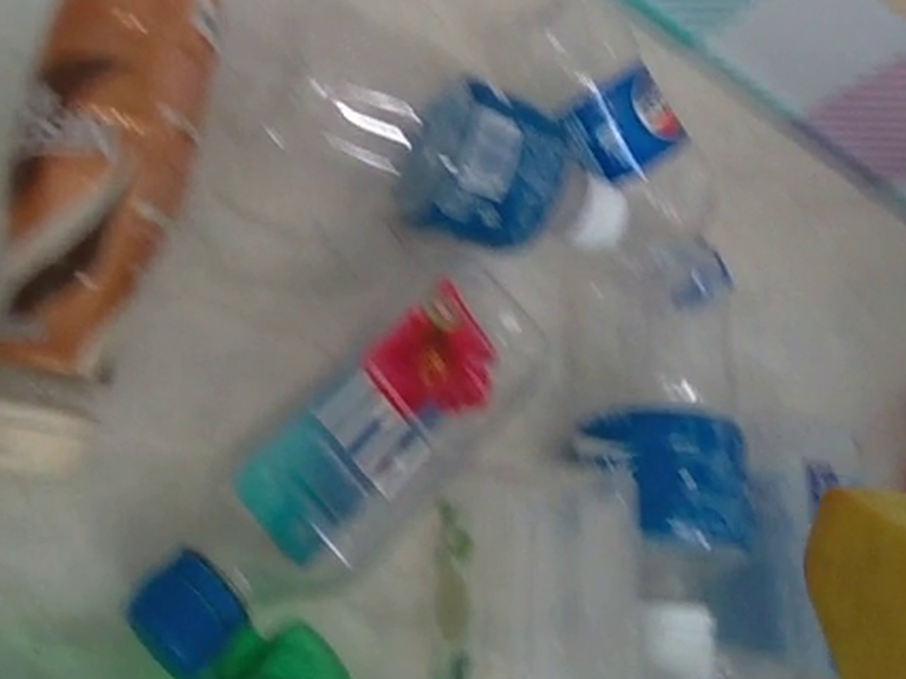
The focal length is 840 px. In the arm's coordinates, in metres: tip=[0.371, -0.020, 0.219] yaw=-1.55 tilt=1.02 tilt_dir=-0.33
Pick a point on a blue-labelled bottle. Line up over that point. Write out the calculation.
Blue-labelled bottle: at (336, 474)
Where the gripper would land: (69, 608)
Gap right in the image ≈ 0.062 m
Gap up in the image ≈ 0.036 m
Image right, in the arm's axes = (cos(yaw), sin(yaw)) = (cos(-1.55), sin(-1.55)) = (0.021, -1.000)
Image up, in the arm's axes = (-sin(yaw), cos(yaw)) = (1.000, 0.021)
Move = gap right × image right + gap up × image up = 0.062 × (0.021, -1.000) + 0.036 × (1.000, 0.021) = (0.037, -0.061) m
Target = tip + move = (0.371, -0.020) + (0.037, -0.061) = (0.408, -0.081) m
Distance to move = √(0.037² + (-0.061)²) = 0.071 m
Already lined up (within 0.02 m)? 0.071 ≥ 0.02, so no
